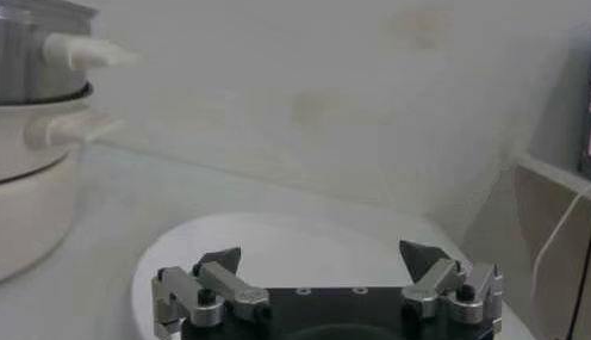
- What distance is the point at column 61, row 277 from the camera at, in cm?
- 34.2 cm
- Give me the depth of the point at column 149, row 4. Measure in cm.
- 61.0 cm
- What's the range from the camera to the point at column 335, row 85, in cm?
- 64.8 cm
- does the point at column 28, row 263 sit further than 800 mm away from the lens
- no
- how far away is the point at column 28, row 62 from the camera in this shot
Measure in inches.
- 10.6 in
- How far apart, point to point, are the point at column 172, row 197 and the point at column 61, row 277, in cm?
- 20.6 cm
